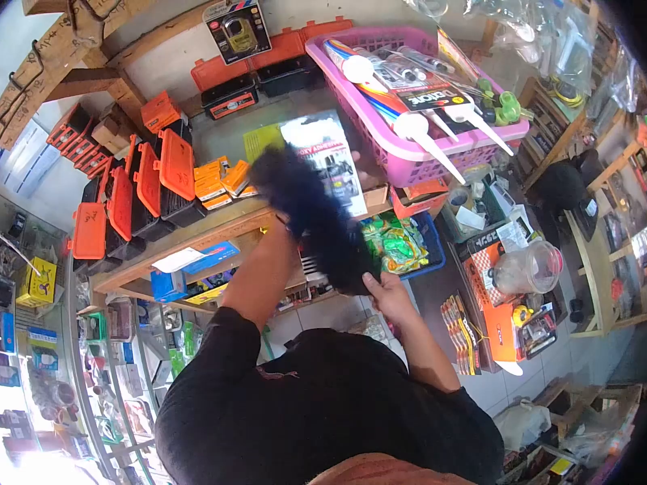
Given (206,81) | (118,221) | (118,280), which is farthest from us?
(206,81)

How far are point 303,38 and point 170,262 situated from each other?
63.2 centimetres

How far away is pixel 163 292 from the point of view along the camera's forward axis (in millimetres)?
617

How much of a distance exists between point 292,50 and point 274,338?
4.954 feet

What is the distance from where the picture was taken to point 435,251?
0.834 metres

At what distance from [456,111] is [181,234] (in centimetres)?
52.9

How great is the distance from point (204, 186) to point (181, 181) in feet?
0.137

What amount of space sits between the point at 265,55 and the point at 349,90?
0.328m

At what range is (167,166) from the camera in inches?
12.93

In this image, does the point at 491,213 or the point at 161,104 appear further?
the point at 491,213

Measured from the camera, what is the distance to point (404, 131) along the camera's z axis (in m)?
0.292

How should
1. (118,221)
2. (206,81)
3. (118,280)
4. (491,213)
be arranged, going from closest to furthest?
(118,221) → (118,280) → (206,81) → (491,213)

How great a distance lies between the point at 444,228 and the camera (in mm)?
815

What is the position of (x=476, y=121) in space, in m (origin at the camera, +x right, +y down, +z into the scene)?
(0.212, -0.163, 0.261)

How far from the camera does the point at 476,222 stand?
711mm

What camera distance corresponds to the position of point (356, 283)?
41.0 centimetres

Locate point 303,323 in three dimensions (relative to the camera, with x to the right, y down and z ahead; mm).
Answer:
(-120, 518, 1521)

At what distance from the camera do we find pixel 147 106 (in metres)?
0.445

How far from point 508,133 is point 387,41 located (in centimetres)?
39.4

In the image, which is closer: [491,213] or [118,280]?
[118,280]

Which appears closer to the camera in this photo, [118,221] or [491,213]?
[118,221]

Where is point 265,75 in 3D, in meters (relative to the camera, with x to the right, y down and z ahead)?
(-0.139, -0.430, 0.521)

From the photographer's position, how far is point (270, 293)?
38.4cm
